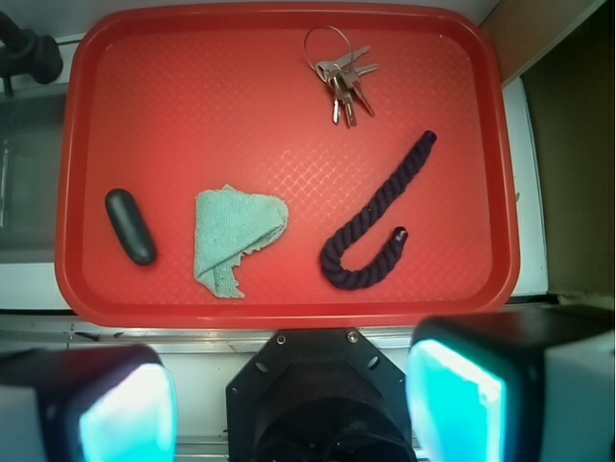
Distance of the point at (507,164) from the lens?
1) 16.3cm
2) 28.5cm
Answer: 2
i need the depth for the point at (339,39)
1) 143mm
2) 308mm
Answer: 2
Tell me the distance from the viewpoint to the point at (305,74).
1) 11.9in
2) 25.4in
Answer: 1
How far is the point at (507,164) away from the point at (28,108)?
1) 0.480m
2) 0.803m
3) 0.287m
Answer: 1
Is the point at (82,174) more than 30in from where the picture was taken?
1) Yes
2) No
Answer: 2
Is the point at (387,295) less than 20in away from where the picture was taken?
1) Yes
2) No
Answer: 1
